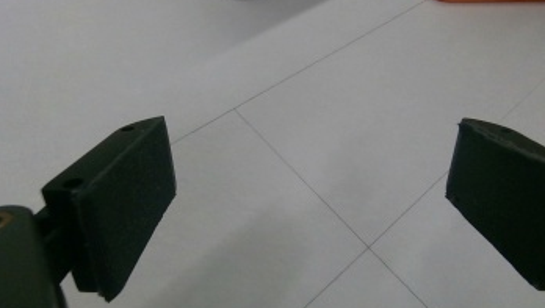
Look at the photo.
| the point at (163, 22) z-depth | 21.0 centimetres |
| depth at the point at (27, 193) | 14.5 centimetres |
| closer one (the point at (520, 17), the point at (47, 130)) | the point at (47, 130) |
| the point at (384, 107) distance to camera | 18.0 centimetres |
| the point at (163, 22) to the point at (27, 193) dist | 12.1 centimetres |
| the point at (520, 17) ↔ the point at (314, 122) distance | 18.1 centimetres |
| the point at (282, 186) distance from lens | 15.2 centimetres |
